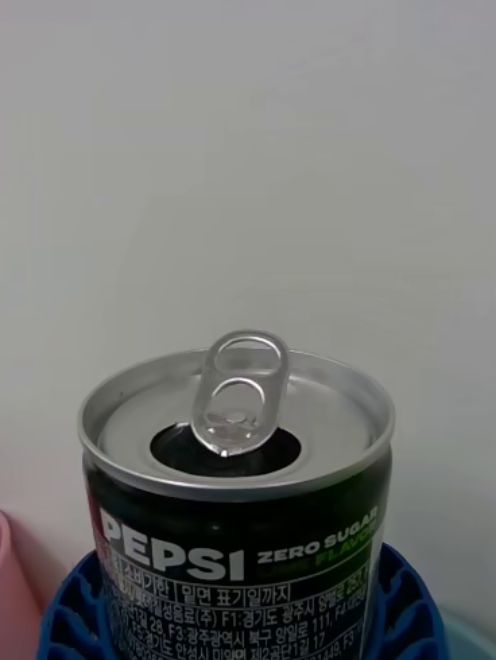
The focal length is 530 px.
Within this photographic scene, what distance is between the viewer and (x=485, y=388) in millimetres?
183

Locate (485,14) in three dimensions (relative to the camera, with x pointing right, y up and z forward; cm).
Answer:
(6.4, 8.5, 15.0)

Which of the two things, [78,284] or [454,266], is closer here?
[454,266]

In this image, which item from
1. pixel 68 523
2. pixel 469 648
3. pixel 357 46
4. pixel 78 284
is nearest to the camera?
pixel 357 46

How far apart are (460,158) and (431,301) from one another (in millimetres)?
45

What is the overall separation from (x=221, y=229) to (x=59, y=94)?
0.286 ft

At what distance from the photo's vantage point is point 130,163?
0.215 meters

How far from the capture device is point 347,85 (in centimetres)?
17.1

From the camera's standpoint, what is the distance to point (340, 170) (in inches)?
7.12

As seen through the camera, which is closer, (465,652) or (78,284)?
(465,652)

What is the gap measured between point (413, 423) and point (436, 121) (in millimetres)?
104

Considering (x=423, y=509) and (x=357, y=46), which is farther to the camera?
(x=423, y=509)

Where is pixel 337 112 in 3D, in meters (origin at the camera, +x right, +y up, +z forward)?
(0.029, 0.069, 0.175)

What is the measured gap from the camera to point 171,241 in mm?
219

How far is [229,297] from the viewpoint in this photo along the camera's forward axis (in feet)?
0.708

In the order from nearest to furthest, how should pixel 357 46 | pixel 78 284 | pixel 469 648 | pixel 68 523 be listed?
pixel 357 46 → pixel 469 648 → pixel 78 284 → pixel 68 523

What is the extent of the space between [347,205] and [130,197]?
0.090 meters

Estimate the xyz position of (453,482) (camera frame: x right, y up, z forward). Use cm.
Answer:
(7.8, -5.9, 19.9)

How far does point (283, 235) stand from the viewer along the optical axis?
0.197 m

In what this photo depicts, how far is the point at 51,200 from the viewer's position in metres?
0.239

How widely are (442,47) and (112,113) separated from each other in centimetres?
12.1

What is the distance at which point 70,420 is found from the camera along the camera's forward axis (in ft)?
0.943
